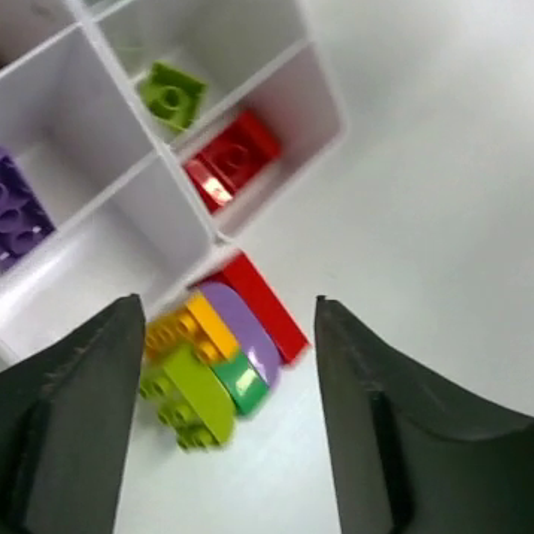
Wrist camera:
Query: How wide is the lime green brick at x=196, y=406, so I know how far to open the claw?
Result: About 33 millimetres
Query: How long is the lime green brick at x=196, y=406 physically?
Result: About 47 millimetres
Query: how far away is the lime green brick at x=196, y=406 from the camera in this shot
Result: About 262 millimetres
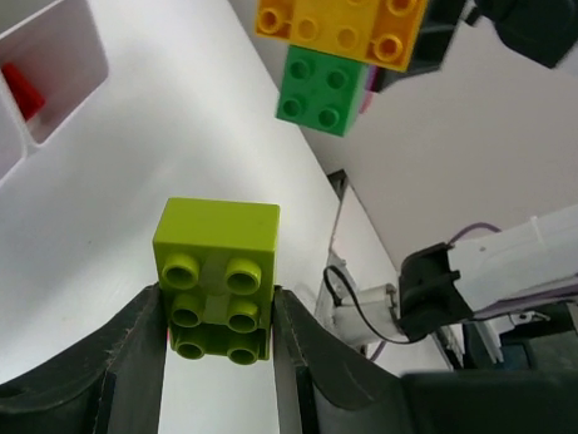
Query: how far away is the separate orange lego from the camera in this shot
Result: About 185 millimetres
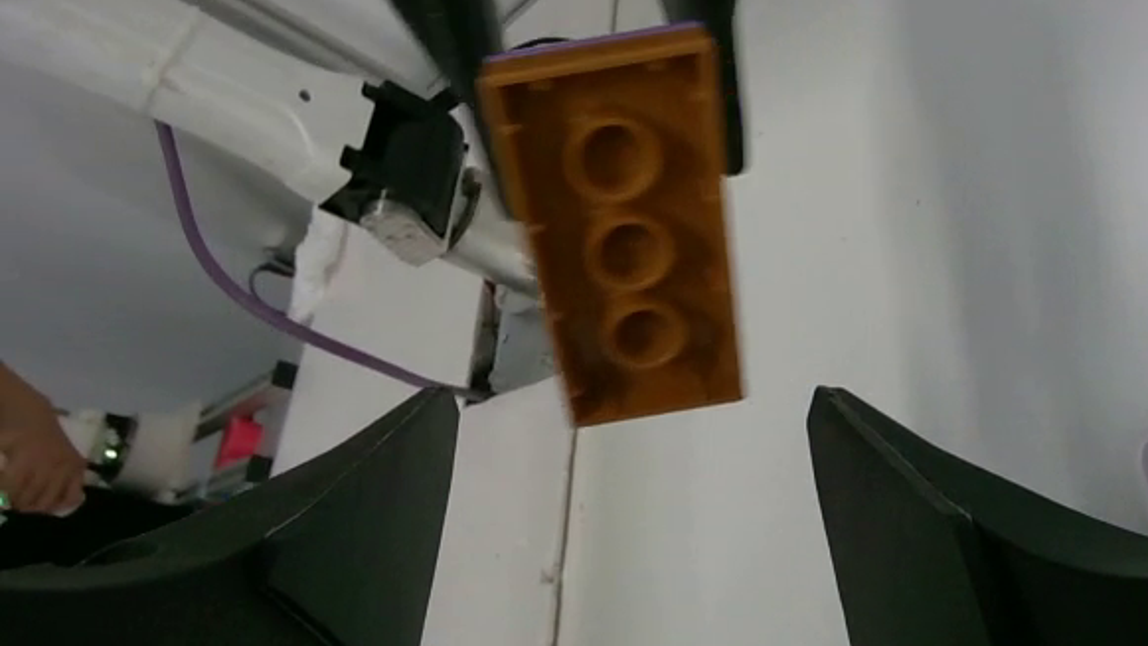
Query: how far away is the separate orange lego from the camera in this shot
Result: About 110 millimetres
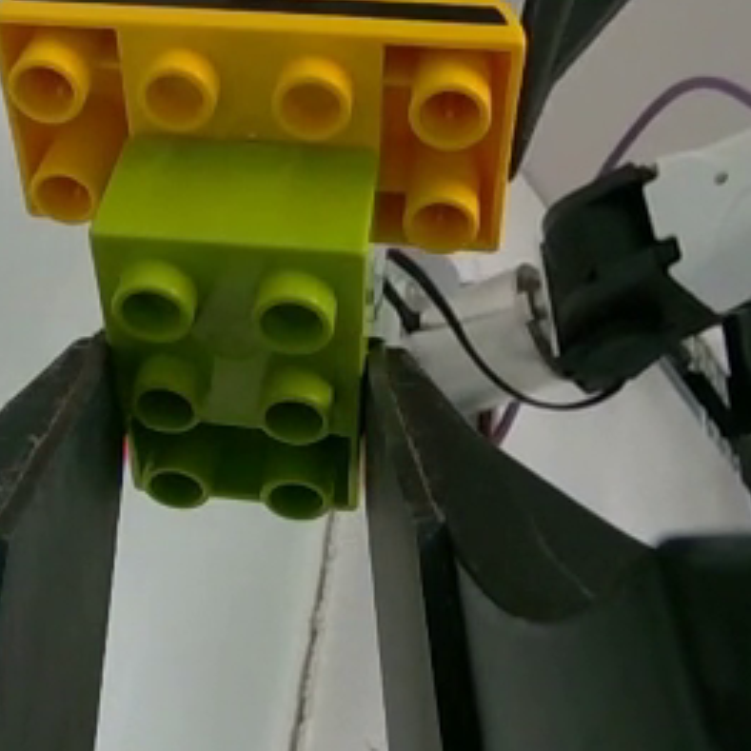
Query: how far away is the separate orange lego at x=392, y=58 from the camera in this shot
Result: About 133 millimetres
